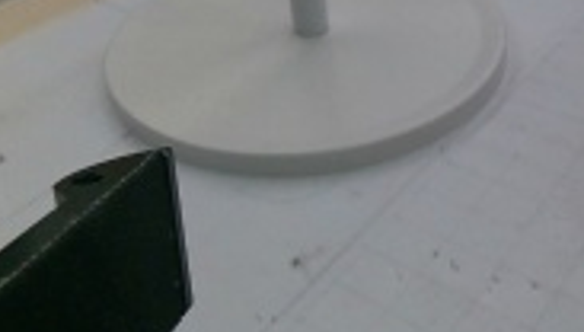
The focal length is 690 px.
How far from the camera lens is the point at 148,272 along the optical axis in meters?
0.09

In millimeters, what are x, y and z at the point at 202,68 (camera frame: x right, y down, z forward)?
(-42, -48, 357)

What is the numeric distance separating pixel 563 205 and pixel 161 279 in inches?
8.45

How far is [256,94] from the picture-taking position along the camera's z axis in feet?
1.10

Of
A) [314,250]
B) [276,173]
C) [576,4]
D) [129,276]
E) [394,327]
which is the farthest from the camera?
[576,4]

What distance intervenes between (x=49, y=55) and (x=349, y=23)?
0.16 metres

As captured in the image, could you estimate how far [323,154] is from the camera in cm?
29.7

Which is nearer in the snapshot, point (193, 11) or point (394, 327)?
point (394, 327)

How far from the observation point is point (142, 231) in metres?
0.09

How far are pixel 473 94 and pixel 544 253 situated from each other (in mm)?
96

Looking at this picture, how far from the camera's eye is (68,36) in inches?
16.64

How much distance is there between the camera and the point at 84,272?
0.08 m

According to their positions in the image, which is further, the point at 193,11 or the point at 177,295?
the point at 193,11

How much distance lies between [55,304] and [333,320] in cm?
17.6

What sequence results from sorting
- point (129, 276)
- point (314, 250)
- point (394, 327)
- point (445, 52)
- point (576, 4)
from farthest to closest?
point (576, 4) > point (445, 52) > point (314, 250) > point (394, 327) > point (129, 276)

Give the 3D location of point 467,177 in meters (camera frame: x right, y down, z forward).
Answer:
(0.075, 0.005, 0.289)

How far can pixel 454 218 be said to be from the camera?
27.1 cm

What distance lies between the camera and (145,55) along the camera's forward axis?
372mm

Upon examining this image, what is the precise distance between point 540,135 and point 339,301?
5.04 inches

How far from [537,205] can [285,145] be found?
0.359 feet

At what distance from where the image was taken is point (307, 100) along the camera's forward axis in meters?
0.33

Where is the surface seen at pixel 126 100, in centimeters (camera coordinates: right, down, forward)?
(-7.4, -3.1, 34.3)

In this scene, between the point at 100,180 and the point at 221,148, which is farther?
the point at 221,148
